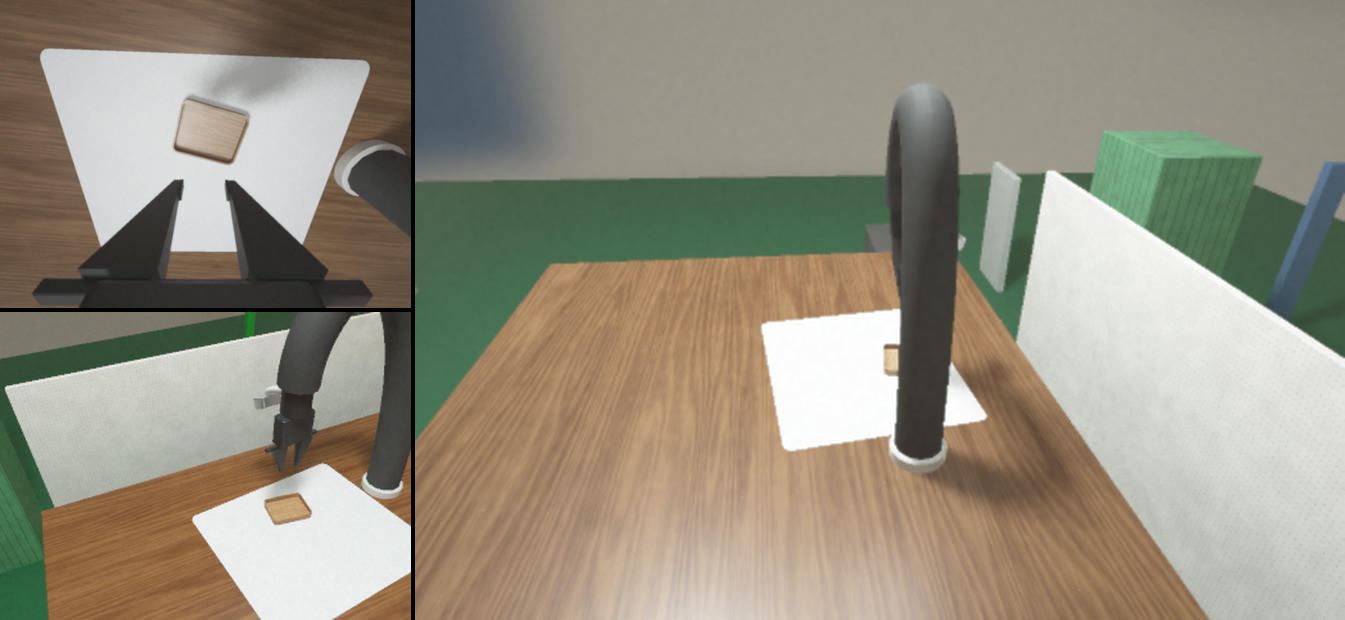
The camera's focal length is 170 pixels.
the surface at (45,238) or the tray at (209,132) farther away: surface at (45,238)
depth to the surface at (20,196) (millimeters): 292
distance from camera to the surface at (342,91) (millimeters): 227
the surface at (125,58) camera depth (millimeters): 208
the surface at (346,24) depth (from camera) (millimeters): 197
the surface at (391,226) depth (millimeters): 333
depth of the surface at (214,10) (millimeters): 190
